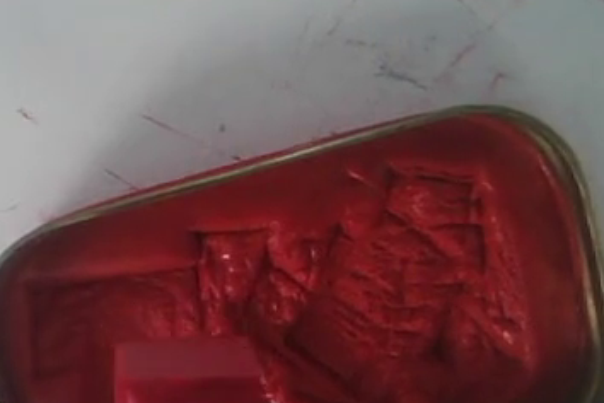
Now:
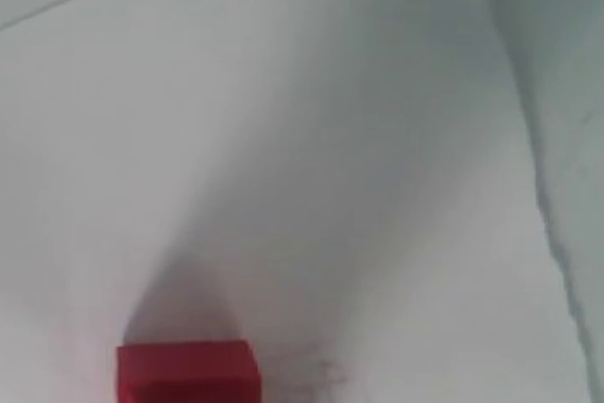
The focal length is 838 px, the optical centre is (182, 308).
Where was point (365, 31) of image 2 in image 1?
out of view
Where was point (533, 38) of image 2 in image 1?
out of view
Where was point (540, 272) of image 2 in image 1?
out of view
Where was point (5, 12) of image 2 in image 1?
out of view
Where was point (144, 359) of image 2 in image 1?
moved
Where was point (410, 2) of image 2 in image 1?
out of view
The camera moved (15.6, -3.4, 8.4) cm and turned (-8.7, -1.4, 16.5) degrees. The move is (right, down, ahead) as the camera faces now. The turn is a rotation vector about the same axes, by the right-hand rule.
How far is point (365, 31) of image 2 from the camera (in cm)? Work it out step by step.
Match in image 1: out of view, so can't triangulate
Depth ≈ 11.2 cm
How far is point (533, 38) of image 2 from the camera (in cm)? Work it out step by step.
Match in image 1: out of view, so can't triangulate
Depth ≈ 11.4 cm
